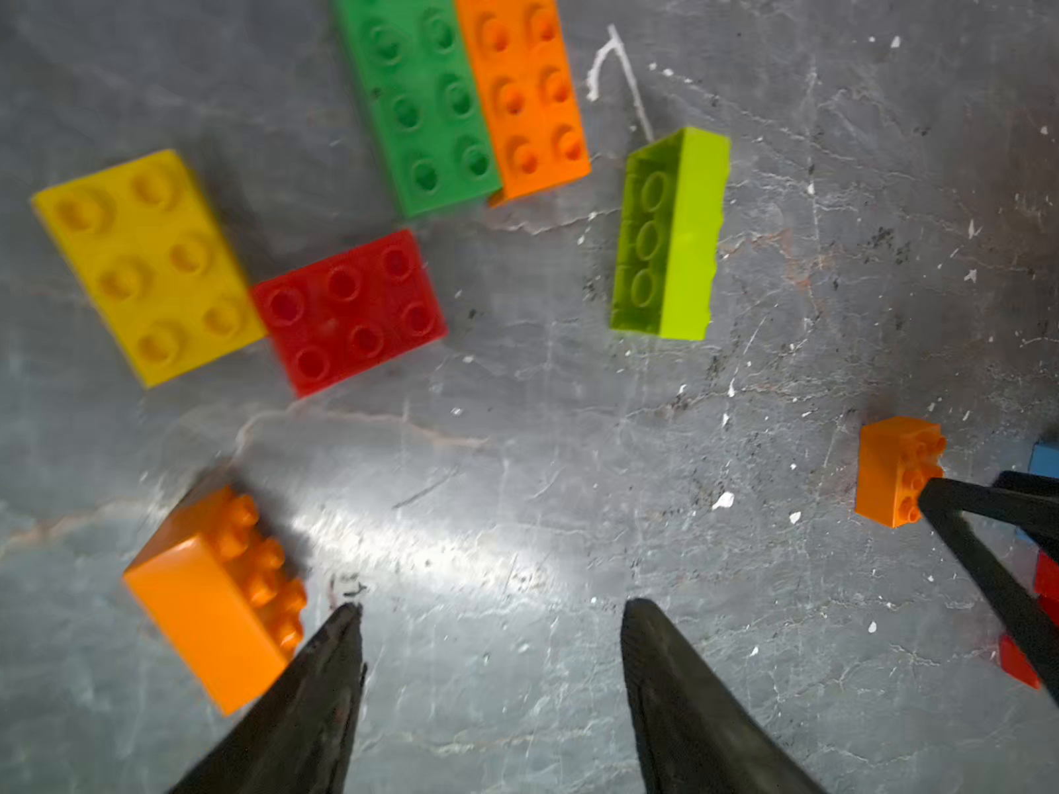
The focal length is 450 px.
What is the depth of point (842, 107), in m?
0.202
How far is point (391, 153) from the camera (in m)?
0.126
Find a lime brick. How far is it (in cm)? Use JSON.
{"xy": [680, 169], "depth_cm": 14.4}
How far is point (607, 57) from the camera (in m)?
0.163
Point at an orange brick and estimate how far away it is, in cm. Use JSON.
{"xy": [203, 577], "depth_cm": 11.6}
